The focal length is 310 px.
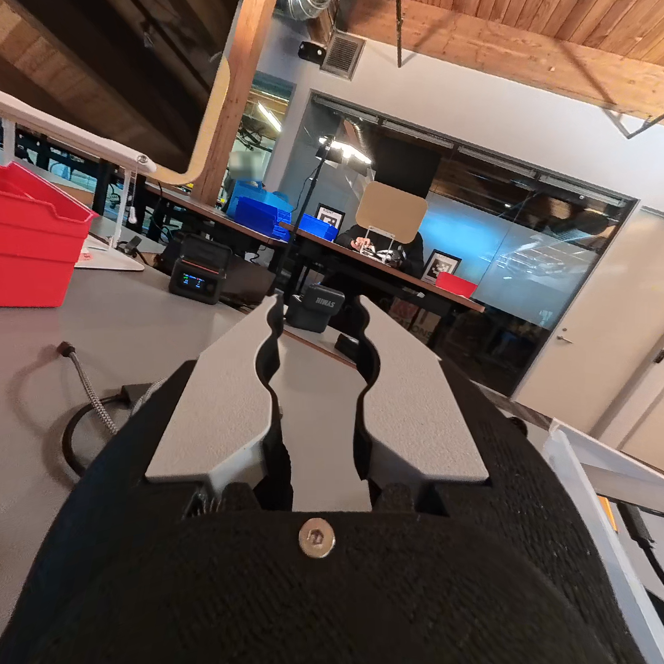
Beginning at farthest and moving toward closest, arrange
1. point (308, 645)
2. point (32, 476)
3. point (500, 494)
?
point (32, 476) > point (500, 494) > point (308, 645)

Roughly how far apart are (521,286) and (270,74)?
387.8cm

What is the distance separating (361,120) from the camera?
369.1 centimetres

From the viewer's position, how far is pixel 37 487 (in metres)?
0.15

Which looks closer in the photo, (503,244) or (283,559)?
(283,559)

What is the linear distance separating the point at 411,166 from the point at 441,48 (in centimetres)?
286.6

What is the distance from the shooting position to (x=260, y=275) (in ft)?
2.03

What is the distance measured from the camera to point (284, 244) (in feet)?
6.29

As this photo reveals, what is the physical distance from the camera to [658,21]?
2508 millimetres

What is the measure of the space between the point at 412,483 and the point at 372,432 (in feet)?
0.04

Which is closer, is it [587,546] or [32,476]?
[587,546]

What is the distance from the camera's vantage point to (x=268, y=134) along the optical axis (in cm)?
389.2

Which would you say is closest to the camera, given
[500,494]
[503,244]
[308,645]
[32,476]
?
[308,645]

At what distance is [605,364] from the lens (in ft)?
11.66

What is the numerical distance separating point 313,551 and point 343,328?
2.02 meters

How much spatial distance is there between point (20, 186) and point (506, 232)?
4077 mm

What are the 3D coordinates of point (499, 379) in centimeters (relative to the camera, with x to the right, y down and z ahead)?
(202.5, 56.8, 384.9)

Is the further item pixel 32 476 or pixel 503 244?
pixel 503 244

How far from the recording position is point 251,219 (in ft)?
6.16

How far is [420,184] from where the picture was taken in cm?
151.0

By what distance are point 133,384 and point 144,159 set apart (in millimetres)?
371

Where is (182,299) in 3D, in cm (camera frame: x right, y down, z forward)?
(-23.1, -5.2, 45.8)

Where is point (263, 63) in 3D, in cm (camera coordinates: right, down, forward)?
(-83.5, -324.1, 357.4)
